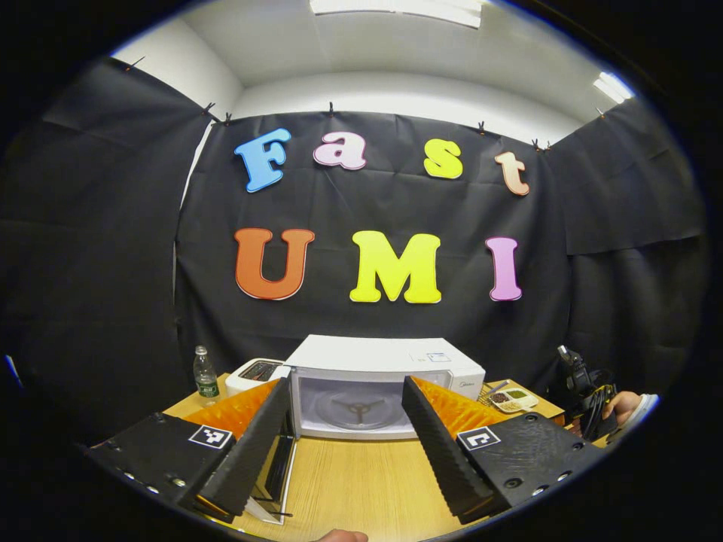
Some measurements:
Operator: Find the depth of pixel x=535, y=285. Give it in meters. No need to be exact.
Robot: ~0.84 meters
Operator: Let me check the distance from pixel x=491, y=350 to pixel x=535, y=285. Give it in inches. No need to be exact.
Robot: ~15 inches
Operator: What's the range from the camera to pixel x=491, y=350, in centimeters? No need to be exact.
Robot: ~82 centimeters
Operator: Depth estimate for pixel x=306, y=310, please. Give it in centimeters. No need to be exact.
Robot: ~81 centimeters
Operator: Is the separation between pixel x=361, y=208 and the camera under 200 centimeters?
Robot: yes
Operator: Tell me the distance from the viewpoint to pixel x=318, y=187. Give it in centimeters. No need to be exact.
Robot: ~87 centimeters
